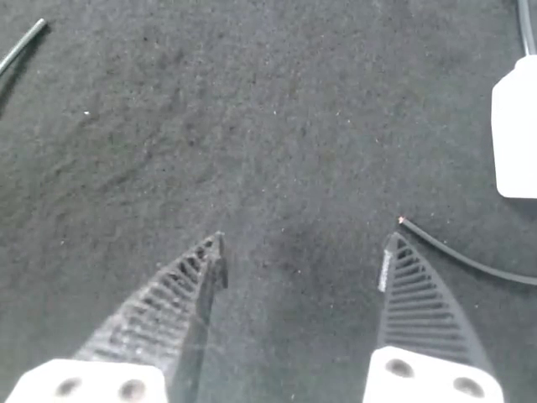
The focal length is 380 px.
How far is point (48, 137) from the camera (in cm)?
17.1
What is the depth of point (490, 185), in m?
0.153
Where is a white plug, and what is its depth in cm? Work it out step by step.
Position in the image: (513, 117)
Opposite edges: (513, 69), (513, 197)
Size in pixels = 197 - 69 = 128 px
Actual size ≈ 5.1 cm
Depth = focal length · actual size / size in pixels = 380 · 5.1 / 128 = 15.1 cm
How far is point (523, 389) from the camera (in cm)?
13.8
